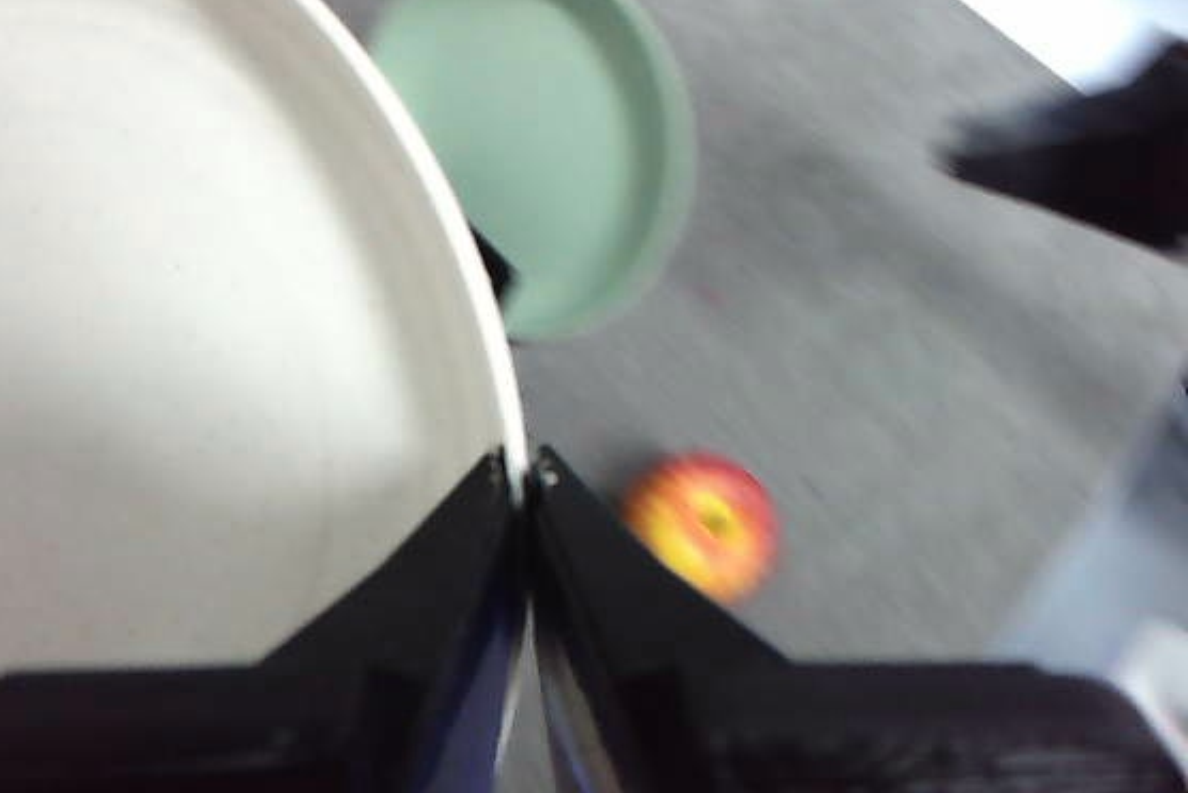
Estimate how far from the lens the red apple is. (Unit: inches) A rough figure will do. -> 19
